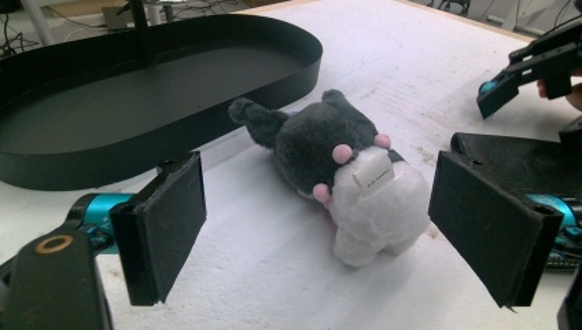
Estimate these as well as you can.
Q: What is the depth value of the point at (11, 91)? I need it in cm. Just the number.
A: 23.2
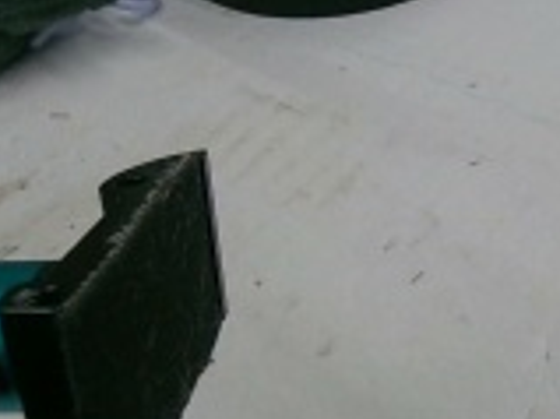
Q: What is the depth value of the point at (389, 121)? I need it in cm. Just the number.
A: 25.7
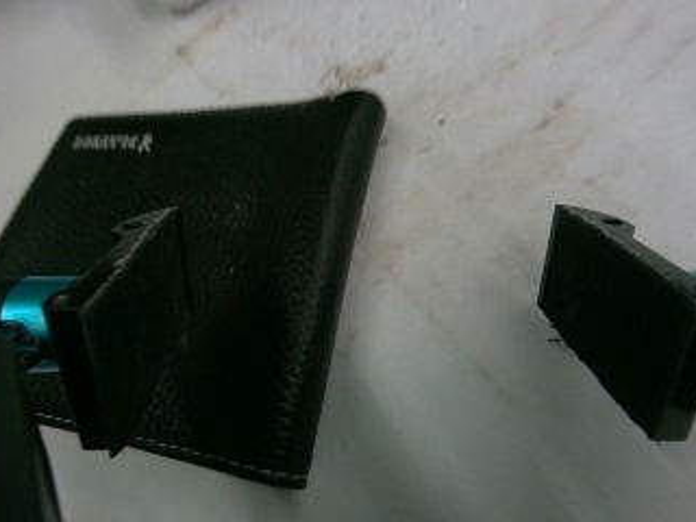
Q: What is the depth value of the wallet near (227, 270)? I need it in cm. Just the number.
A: 9.7
